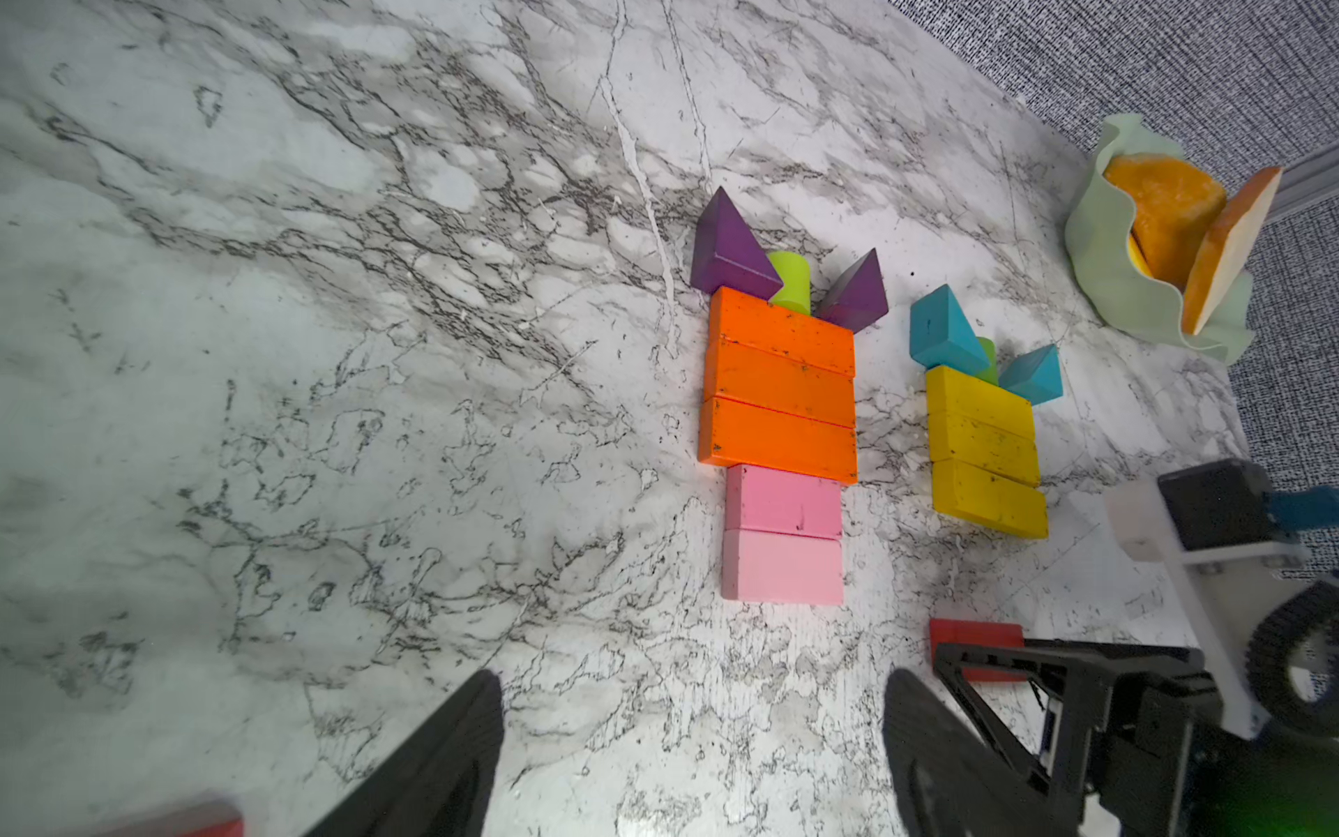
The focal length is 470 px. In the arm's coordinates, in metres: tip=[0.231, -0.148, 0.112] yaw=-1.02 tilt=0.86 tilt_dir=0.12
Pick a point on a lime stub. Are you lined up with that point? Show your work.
Lime stub: pixel (790, 280)
Where the gripper would land if lowered vertically: (567, 635)
Error right in the picture: about 0.107 m
Error up in the picture: about 0.168 m
Picture right, in the arm's axes = (cos(yaw), sin(yaw)) = (cos(-1.02), sin(-1.02)) = (0.523, -0.852)
Picture up, in the arm's axes = (-sin(yaw), cos(yaw)) = (0.852, 0.523)
Move = error right * picture right + error up * picture up = 0.107 * (0.523, -0.852) + 0.168 * (0.852, 0.523) = (0.199, -0.003) m
Target = tip + move = (0.231, -0.148) + (0.199, -0.003) = (0.430, -0.151) m
Length of the move = sqrt(0.199^2 + (-0.003)^2) = 0.199 m
Lined up (within 0.02 m)? 0.199 >= 0.02, so no
